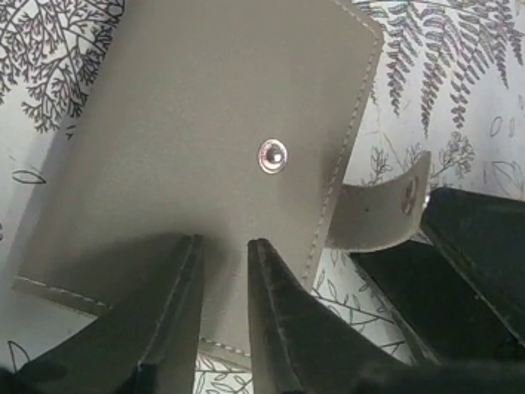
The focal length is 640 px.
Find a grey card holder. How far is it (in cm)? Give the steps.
Location: (215, 131)
Opposite edges: (95, 87), (417, 226)
Span in pixels = √((417 - 95)² + (226 - 87)²) = 351 px
Actual span ≈ 8.5 cm
Distance = focal length × actual span / span in pixels = 640 × 8.5 / 351 = 15.5 cm
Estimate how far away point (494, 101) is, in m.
0.269
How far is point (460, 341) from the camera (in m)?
0.200
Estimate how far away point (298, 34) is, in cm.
17.9
